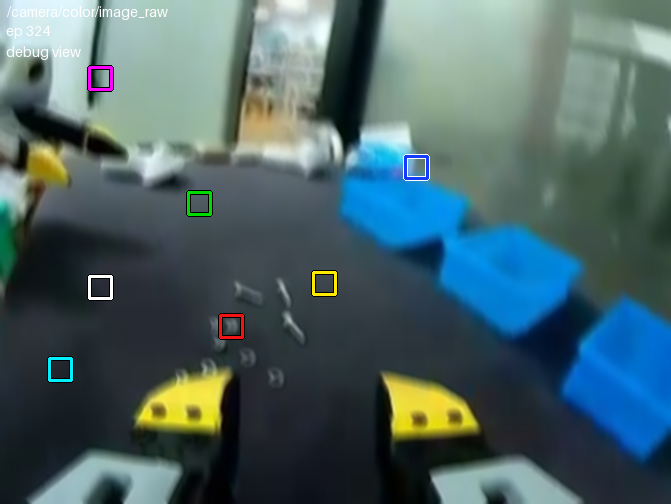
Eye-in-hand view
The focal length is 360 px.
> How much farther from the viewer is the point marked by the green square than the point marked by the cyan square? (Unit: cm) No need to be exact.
28 centimeters
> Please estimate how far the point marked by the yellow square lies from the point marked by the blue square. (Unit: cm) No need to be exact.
52 centimeters
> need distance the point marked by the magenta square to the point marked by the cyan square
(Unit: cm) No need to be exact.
168 centimeters
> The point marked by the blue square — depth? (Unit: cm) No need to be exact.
78 centimeters
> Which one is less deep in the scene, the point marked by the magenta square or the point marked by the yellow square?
The point marked by the yellow square
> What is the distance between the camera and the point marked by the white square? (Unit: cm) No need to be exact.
26 centimeters
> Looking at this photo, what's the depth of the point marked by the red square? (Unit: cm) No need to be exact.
26 centimeters
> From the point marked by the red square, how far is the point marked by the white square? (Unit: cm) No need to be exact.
12 centimeters
